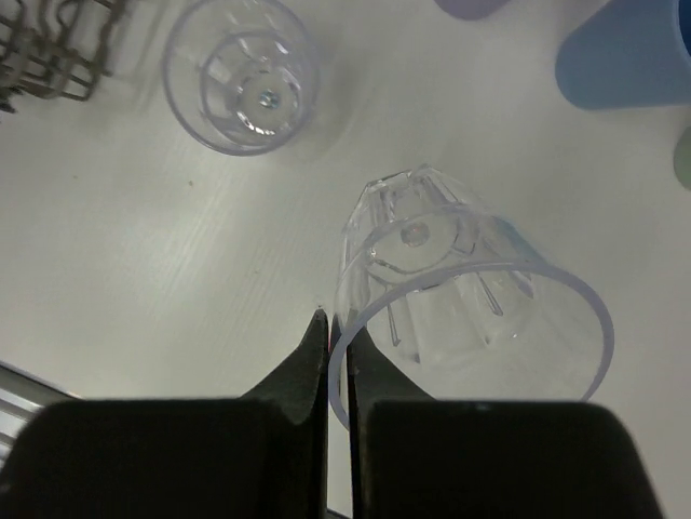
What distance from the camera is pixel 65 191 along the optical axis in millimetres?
317

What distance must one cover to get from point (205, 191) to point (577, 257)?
0.296m

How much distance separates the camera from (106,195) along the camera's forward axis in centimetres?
31.8

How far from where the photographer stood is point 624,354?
35.3 cm

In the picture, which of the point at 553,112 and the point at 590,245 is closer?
the point at 553,112

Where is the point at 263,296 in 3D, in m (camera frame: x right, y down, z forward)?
(-0.063, 0.029, 0.337)

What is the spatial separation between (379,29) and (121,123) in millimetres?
200

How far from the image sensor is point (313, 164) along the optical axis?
317 mm

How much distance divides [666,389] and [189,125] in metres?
0.446

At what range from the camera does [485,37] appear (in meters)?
0.300

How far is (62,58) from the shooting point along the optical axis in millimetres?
296

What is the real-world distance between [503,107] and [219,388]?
0.316 m

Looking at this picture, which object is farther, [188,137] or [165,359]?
[165,359]

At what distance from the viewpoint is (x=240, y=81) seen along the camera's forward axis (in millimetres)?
304

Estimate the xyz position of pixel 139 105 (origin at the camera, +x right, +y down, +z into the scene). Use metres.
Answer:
(-0.149, -0.113, 0.306)

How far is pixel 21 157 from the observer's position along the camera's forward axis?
0.311 m

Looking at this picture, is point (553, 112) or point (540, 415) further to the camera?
point (553, 112)

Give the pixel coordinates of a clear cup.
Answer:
[464, 291]
